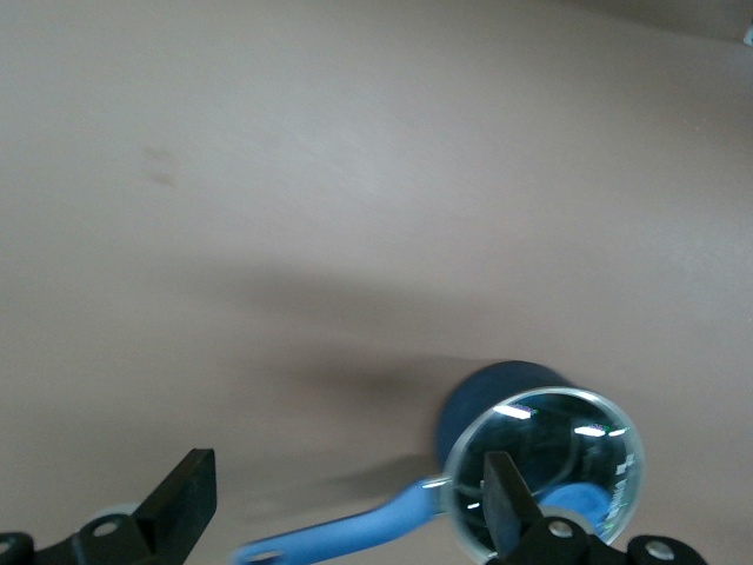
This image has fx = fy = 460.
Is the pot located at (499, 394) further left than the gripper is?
no
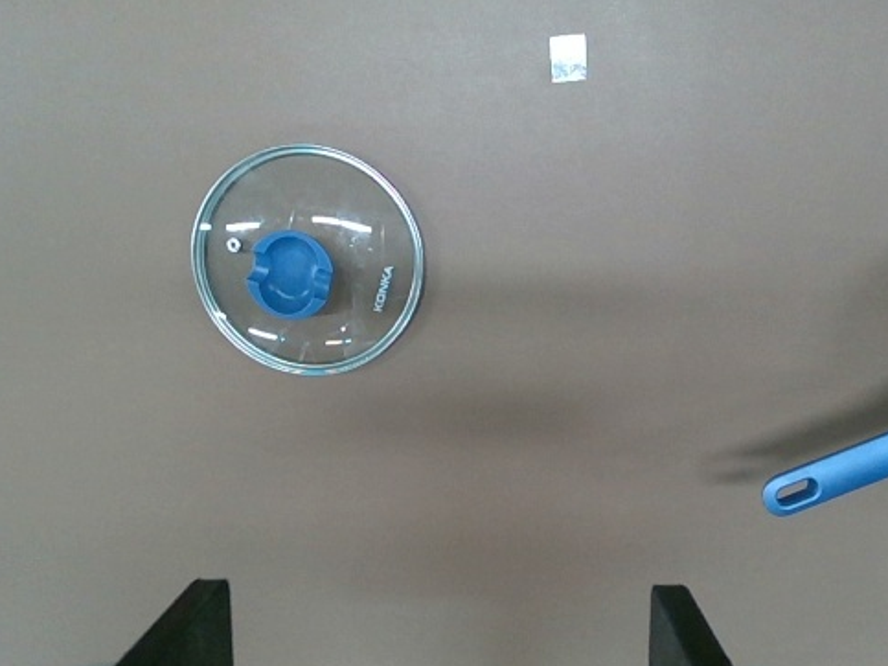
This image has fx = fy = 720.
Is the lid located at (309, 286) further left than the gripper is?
yes
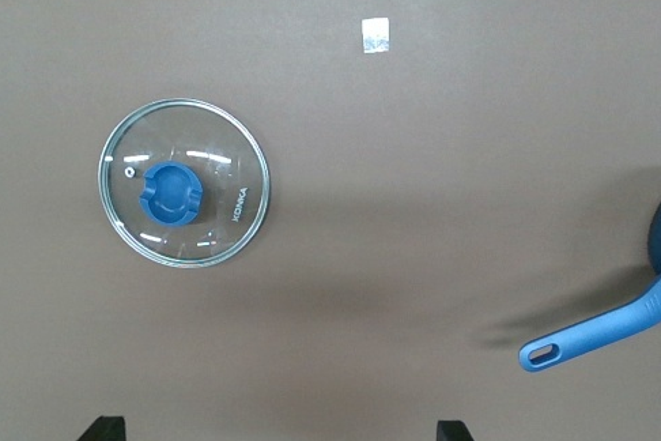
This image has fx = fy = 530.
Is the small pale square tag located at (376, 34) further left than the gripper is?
no
